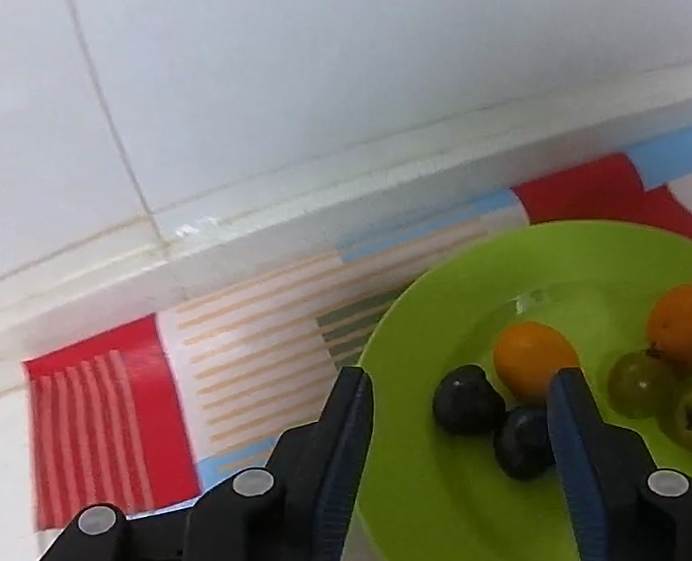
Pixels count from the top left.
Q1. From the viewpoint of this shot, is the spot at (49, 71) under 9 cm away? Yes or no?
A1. No.

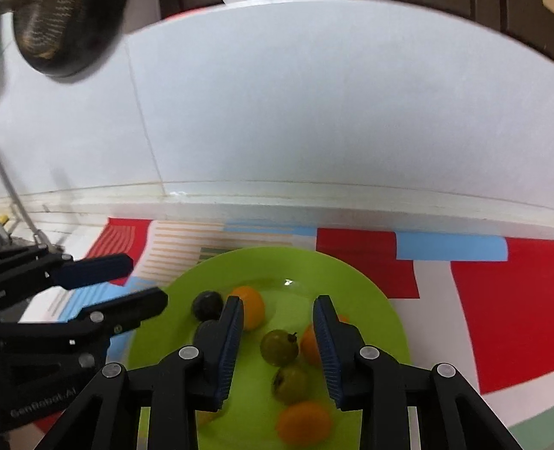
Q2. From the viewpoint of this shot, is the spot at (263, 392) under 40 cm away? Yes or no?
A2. Yes.

